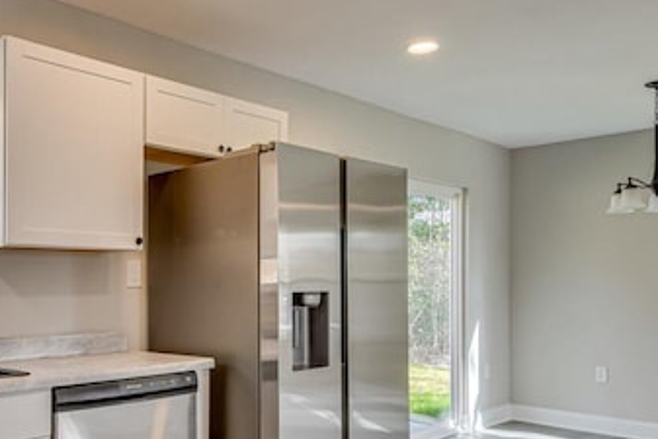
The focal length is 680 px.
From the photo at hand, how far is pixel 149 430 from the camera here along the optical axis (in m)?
2.50

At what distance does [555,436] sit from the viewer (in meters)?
5.71

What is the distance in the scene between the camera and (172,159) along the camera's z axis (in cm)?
333

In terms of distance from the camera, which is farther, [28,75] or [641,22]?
[641,22]

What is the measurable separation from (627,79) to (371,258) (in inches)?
86.9

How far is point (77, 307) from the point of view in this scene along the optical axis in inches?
114

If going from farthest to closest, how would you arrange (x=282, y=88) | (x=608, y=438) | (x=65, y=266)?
(x=608, y=438) > (x=282, y=88) > (x=65, y=266)

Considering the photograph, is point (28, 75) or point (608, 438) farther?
point (608, 438)

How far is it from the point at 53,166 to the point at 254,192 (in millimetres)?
803

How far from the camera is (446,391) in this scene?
18.8 feet

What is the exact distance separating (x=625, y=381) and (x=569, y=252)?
1.14 meters

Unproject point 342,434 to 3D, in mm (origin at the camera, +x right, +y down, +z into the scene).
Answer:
(54, 953, 3018)

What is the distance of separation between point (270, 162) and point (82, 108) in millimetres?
780

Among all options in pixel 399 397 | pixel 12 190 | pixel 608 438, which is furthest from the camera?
pixel 608 438

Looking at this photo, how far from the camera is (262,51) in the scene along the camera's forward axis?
12.1 feet

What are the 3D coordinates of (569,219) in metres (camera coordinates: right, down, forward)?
(2.04, 0.01, 6.19)

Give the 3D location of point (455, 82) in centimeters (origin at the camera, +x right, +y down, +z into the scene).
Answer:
(77, -85, 442)

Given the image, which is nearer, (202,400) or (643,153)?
(202,400)

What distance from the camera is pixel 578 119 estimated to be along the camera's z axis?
5.47 m

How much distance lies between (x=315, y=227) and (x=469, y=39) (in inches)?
55.4

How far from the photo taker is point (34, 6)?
112 inches

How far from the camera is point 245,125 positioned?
3414 mm

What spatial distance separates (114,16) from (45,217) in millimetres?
1129
